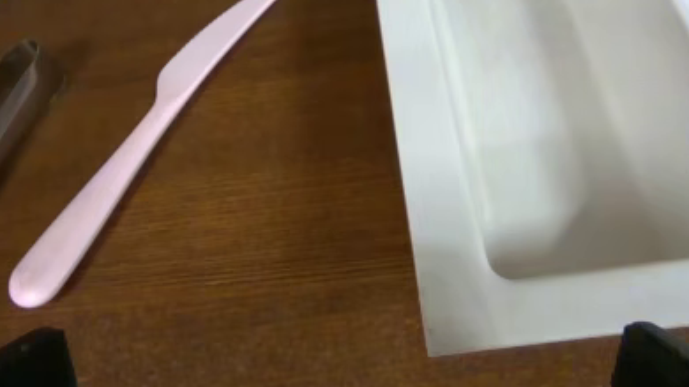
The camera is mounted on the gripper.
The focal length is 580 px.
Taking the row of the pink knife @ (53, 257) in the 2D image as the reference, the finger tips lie below it.
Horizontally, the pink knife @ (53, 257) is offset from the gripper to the left.
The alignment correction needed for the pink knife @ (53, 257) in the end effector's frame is 11.2 cm left and 5.9 cm down.
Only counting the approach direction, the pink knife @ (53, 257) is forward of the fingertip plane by 10.8 cm.
